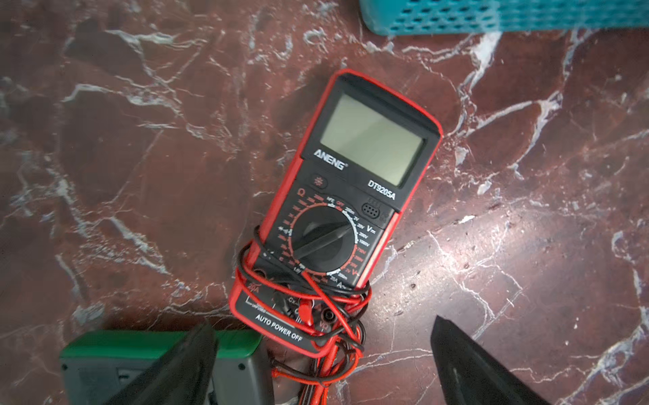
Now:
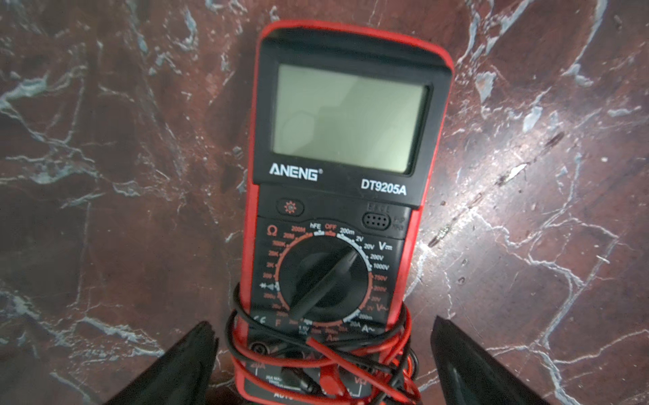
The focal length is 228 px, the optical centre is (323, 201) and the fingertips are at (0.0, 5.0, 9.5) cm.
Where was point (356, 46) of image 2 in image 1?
[390, 100]
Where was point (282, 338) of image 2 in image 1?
[281, 269]
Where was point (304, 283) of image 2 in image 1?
[309, 236]
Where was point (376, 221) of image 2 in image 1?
[370, 211]
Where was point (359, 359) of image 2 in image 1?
[331, 300]
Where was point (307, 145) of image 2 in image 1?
[342, 146]
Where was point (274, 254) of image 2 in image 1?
[296, 209]
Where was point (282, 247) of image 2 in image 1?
[304, 206]
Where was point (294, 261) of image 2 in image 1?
[308, 218]
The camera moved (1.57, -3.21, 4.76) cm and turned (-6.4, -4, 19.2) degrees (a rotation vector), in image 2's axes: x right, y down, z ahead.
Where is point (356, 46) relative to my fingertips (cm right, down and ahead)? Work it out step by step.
Match in image 1: (390, 100)
Lens distortion: small, but non-square pixels can throw off triangulation
Depth ≈ 9.2 cm
Right of the camera ≈ 1.3 cm
Down from the camera ≈ -5.9 cm
Offset = (right, down, depth) - fingertips = (1.3, -5.9, 9.2) - (0.0, 5.0, 9.5) = (1.3, -10.9, -0.3) cm
Between the fingers? no
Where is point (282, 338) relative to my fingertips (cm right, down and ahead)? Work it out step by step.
Match in image 1: (281, 269)
Lens distortion: small
With the camera's turn undone = (281, 269) rotated by (6.4, 4, -19.2) degrees = (318, 249)
Shift in y = 249 - 338 = -89 px
Pixels from centre = 249 - 201 = 48 px
Depth = (focal length × move down - pixels from centre × move ahead) / shift = (228 × (-3.21) - 48 × 4.76) / (-89) = (-731.88 - 228.48) / (-89) = -960.36 / (-89) = 10.8 cm
Right of the camera ≈ -2.0 cm
Down from the camera ≈ 6.1 cm
Offset = (right, down, depth) - fingertips = (-2.0, 6.1, 10.8) - (0.0, 5.0, 9.5) = (-2.0, 1.1, 1.3) cm
Between the fingers? maybe
